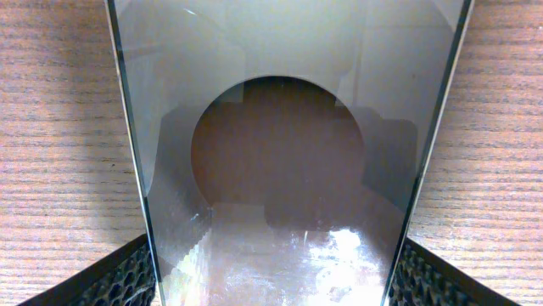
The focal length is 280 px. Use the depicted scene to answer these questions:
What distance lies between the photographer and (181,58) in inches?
2.49

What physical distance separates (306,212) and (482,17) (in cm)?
6.6

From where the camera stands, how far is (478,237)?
0.093 metres

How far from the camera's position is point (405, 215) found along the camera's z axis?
3.15 inches

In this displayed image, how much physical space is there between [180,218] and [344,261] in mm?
52

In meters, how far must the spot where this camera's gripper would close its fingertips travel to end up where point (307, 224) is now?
0.022

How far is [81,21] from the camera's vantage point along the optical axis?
0.067 metres

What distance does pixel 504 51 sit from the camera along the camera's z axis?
0.227ft

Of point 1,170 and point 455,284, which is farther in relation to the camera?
point 1,170

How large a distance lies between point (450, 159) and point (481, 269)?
49mm

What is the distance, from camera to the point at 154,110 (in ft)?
0.224

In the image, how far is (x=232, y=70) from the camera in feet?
0.211

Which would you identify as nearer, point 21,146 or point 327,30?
point 327,30

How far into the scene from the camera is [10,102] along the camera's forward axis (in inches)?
2.97

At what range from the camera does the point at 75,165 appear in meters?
0.083

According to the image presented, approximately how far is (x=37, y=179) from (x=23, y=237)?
2.6 cm

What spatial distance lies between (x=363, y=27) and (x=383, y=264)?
0.070 metres

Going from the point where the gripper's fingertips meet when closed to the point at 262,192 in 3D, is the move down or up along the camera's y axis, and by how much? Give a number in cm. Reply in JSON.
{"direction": "up", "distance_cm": 2.3}

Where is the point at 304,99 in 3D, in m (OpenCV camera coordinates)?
(0.007, -0.013, 0.067)

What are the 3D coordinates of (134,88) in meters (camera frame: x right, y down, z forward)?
(-0.034, -0.016, 0.066)

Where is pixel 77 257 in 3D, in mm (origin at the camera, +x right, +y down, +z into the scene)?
(-70, 38, 98)

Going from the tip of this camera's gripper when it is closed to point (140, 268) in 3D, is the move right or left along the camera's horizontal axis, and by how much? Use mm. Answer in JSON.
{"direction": "left", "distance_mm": 42}

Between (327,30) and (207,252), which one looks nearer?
(327,30)

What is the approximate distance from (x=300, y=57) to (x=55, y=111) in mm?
69

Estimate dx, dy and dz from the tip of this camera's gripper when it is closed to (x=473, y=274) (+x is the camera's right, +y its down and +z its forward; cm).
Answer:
(7.4, 1.1, 0.4)
